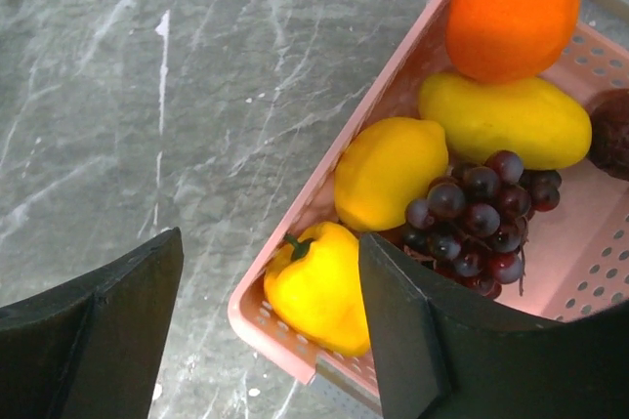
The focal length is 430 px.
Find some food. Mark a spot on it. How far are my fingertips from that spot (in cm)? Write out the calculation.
Where the fingertips would meet: pixel (270, 241), depth ≈ 14.9 cm
Food: pixel (519, 116), depth ≈ 27.0 cm
Ahead = object depth − fingertip depth = 27.0 − 14.9 = 12.1 cm
Right of the fingertips ≈ 15.5 cm
Down from the fingertips ≈ -6.4 cm
Straight-line distance = √(ahead² + right² + down²) = √(12.1² + 15.5² + (-6.4)²) = 20.7 cm
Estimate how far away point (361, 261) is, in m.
0.140
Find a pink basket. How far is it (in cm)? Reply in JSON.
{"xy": [614, 255], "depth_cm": 28.6}
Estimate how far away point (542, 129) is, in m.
0.270
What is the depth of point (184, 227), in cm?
33.3
